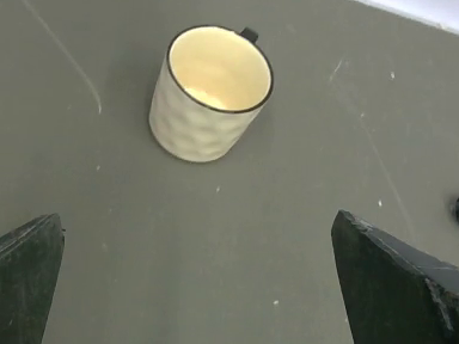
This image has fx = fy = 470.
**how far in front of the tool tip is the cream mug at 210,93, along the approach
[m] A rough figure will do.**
0.24 metres

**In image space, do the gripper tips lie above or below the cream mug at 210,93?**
Below

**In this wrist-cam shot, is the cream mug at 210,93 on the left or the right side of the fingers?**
Right

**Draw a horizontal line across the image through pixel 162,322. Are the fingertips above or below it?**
Above

